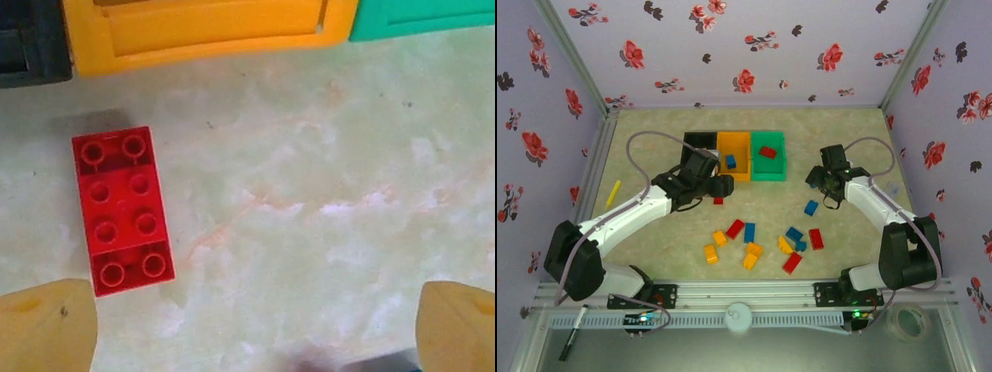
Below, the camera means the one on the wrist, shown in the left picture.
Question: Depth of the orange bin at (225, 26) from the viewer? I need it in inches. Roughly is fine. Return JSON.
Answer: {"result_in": 8}

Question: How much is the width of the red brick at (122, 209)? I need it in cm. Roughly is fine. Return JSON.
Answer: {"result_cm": 3}

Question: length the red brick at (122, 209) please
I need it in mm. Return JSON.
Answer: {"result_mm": 63}

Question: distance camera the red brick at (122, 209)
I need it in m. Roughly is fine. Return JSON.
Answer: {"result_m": 0.21}

